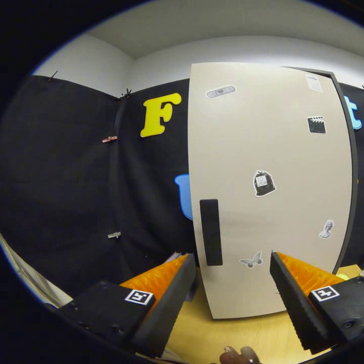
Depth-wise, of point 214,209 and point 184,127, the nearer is point 214,209.
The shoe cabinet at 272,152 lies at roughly 266 millimetres from the camera.
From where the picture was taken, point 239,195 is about 287 millimetres away.
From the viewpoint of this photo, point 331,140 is 227 millimetres away.
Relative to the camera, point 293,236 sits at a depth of 263 millimetres.
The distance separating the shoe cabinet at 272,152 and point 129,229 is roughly 968 millimetres.
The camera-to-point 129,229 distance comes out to 987 millimetres.
